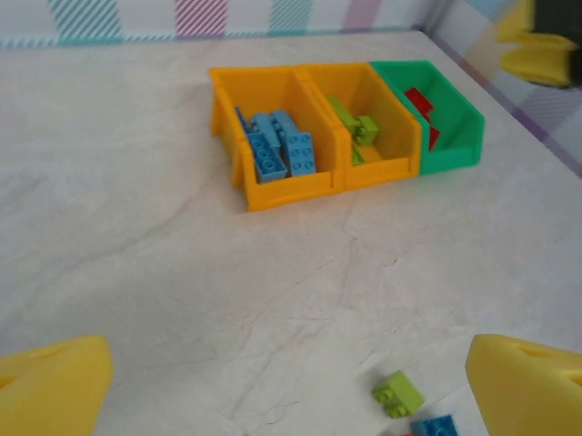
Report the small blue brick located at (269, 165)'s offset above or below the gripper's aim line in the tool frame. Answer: Down 50 millimeters
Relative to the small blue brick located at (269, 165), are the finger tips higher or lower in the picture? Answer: Lower
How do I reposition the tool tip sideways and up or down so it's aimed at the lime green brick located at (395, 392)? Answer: Right 93 millimeters; down 195 millimeters
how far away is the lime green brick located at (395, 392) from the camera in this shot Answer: 304 millimeters
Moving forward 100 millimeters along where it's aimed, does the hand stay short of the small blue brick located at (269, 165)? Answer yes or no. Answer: Yes
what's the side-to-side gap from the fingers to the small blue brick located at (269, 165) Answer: Left 18 millimeters
